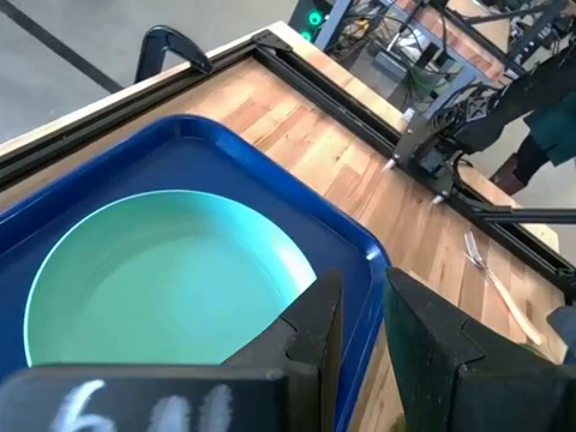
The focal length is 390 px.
Operator: What is the distance that the fingertips are from the mint-green plate at x=175, y=271?
Robot: It's 12.6 inches.
Operator: I need to center on the dark blue tray at x=186, y=154. Shift left or right?
Robot: From what I can see, left.
Operator: How deep is the dark blue tray at x=186, y=154 relative to the fingertips, in the gripper's pointing direction?
Robot: Close to 15.3 inches.
